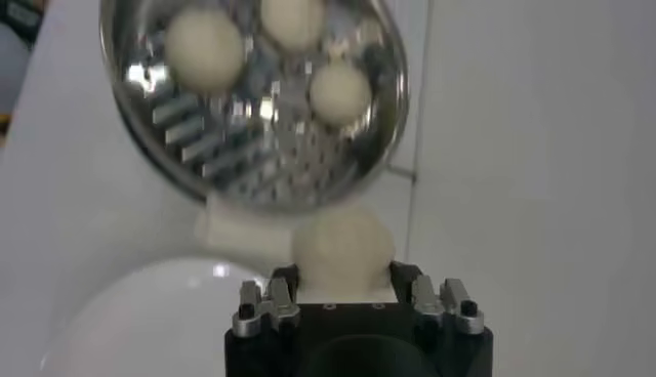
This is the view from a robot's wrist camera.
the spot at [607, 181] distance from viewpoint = 393 mm.
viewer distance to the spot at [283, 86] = 392 mm.
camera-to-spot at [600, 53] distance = 428 mm.
